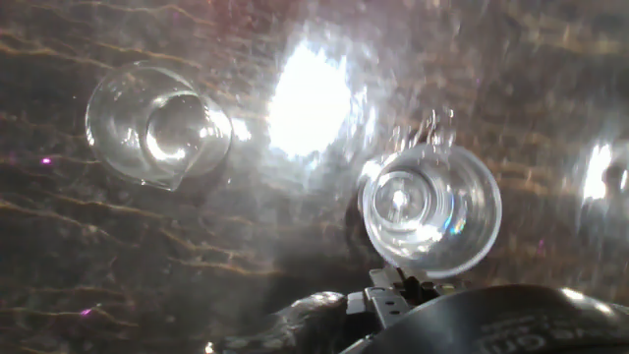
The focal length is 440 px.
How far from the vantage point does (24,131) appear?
414 mm

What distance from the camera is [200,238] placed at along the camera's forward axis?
42.1 centimetres

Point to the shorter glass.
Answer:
(157, 126)

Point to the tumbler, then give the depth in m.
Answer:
(430, 206), 0.401 m

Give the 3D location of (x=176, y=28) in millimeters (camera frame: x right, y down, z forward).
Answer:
(-135, -142, 418)

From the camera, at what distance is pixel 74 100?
0.415 m

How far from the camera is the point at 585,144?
43.0cm

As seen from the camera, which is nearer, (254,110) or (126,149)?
(126,149)

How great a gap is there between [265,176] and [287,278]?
100mm

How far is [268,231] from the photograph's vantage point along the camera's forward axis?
42.3 cm

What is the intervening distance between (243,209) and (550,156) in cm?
29.9

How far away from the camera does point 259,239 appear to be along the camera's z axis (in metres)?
0.423

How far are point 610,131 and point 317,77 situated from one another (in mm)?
287

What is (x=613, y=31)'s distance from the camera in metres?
0.430

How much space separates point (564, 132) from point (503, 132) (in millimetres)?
59

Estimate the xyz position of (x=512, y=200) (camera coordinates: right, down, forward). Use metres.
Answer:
(0.184, 0.019, 0.429)

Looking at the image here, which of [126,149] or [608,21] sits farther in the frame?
[608,21]

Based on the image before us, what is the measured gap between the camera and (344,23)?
16.65 inches
